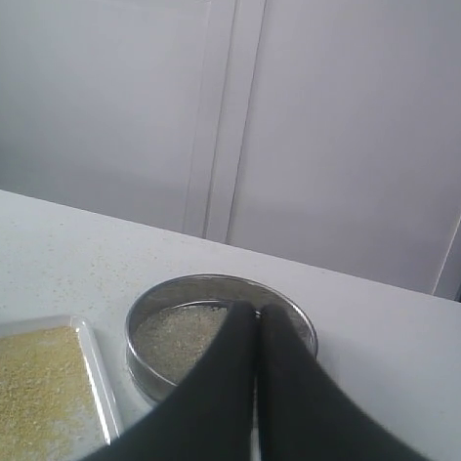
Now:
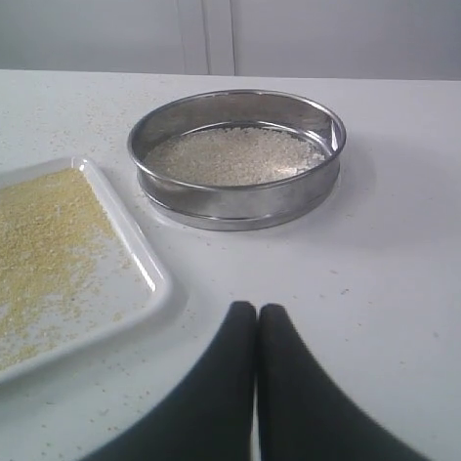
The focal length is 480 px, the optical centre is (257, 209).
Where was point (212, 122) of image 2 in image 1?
[203, 298]
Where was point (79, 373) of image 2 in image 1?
out of view
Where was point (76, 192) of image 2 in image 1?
[68, 356]
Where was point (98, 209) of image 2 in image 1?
[84, 380]
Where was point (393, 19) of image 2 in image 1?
[375, 211]
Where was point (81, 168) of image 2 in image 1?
[77, 329]
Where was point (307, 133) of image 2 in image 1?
hidden
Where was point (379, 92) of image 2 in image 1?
[353, 291]
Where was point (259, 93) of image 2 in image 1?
[249, 283]
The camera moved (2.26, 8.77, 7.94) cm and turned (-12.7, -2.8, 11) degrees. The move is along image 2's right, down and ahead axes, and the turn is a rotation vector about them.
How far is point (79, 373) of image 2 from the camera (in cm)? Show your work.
In image 1: out of view, so can't triangulate
Depth ~ 30.3 cm
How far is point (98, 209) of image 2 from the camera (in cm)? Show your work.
In image 1: (84, 380)
Lens distortion: small
Corrected for the turn = (84, 380) rotated by (12.7, 2.8, -11) degrees = (142, 291)
Parallax in y = 291 - 209 = 82 px
Pixels from centre = 291 - 209 = 82 px
Depth = (focal length * move down - pixels from centre * move ahead) / parallax = (480 * 8.77 - 82 * 7.94) / 82 = (4209.6 - 651.08) / 82 = 3558.52 / 82 = 43.4 cm
